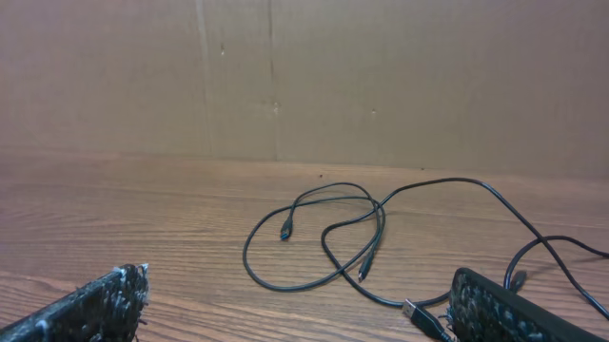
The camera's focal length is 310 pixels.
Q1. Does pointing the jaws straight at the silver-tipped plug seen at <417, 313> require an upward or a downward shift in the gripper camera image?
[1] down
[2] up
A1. 1

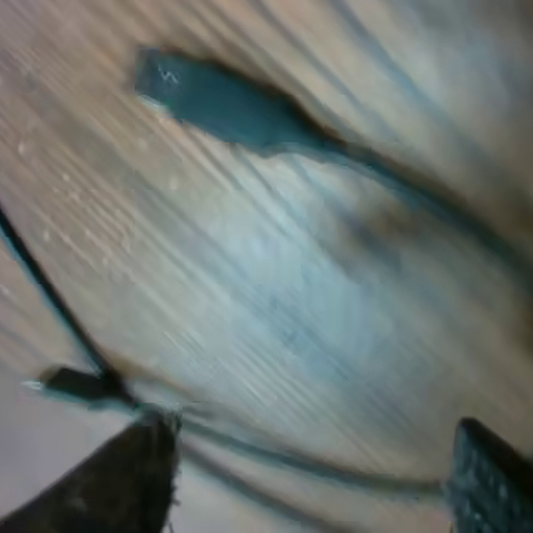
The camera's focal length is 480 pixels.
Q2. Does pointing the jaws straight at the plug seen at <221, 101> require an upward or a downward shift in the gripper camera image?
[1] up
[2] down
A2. 1

